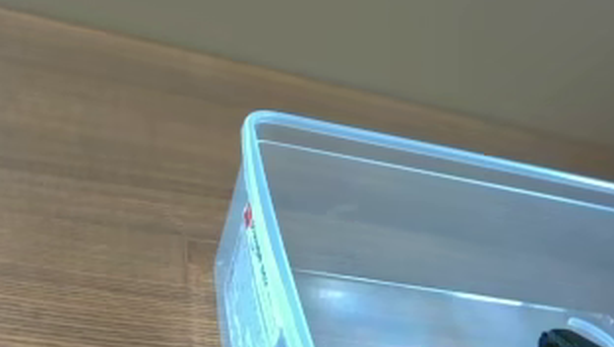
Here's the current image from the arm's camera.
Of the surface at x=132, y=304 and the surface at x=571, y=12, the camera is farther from the surface at x=571, y=12.
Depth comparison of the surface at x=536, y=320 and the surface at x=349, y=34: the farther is the surface at x=349, y=34.
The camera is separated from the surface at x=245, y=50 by 62.2cm.
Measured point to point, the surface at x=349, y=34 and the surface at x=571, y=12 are 23.1cm apart.
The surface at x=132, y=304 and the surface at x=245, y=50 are 35.4cm apart.
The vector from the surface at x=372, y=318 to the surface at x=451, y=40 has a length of 37.0cm.
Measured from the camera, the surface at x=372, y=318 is 38.5cm away.
